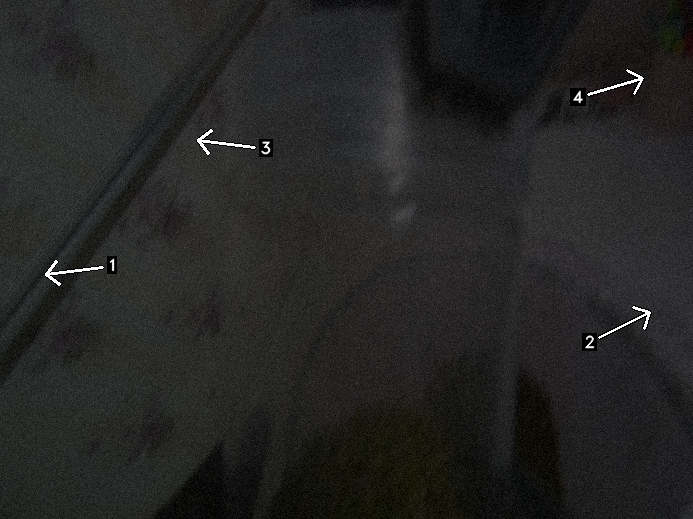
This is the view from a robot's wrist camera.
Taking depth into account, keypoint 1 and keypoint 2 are sixty-two centimetres apart.
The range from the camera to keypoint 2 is thirteen centimetres.
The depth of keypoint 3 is fifty-eight centimetres.
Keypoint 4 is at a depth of forty-five centimetres.
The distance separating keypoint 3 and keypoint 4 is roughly seventy-nine centimetres.
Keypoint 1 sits forty-two centimetres from the camera.
